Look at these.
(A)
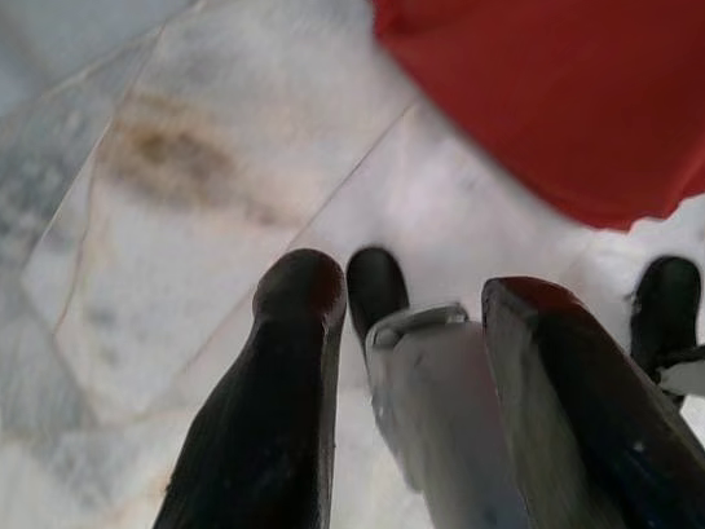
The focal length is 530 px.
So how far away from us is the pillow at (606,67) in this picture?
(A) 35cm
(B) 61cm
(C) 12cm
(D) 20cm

A

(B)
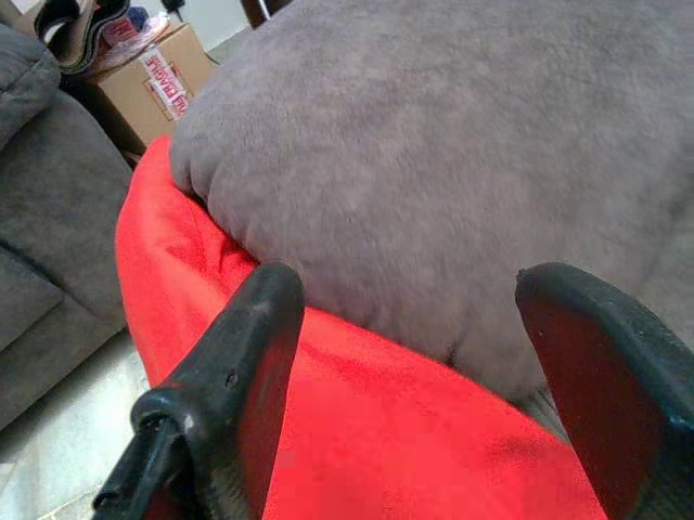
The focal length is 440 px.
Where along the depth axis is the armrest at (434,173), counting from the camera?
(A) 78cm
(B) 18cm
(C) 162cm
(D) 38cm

B

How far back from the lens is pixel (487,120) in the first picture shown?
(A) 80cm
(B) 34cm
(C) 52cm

C

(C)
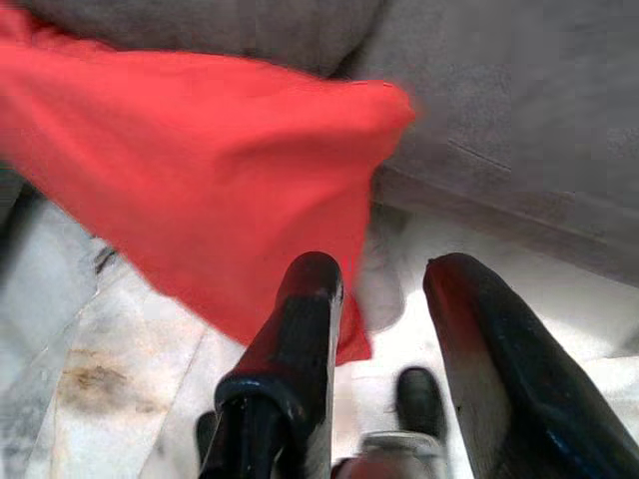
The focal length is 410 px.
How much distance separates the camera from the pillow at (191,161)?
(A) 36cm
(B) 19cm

B

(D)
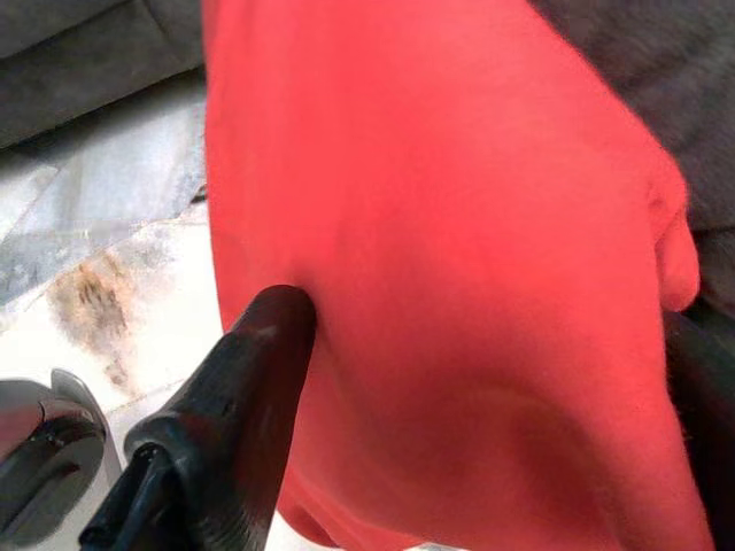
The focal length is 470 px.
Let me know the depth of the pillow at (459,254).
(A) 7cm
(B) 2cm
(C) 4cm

A

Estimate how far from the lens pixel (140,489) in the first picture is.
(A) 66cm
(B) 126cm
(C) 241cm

A

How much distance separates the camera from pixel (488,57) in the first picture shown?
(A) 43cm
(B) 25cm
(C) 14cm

A

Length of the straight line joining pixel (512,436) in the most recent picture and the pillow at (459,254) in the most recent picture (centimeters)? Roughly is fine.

3cm.

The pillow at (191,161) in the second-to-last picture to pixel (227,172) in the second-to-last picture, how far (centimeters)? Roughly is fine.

2cm.

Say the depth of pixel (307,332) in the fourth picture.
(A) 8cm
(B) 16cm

A

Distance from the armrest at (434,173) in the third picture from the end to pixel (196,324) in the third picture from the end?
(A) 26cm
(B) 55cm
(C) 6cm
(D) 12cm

D

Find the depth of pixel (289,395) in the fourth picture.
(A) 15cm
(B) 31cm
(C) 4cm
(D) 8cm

D

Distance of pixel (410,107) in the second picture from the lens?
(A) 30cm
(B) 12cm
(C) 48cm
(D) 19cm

D

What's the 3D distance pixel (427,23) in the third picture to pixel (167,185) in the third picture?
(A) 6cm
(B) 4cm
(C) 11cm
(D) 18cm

D

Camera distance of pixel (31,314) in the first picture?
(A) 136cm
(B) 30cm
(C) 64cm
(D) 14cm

C

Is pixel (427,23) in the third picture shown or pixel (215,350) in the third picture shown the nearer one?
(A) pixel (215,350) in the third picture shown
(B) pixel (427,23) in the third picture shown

B

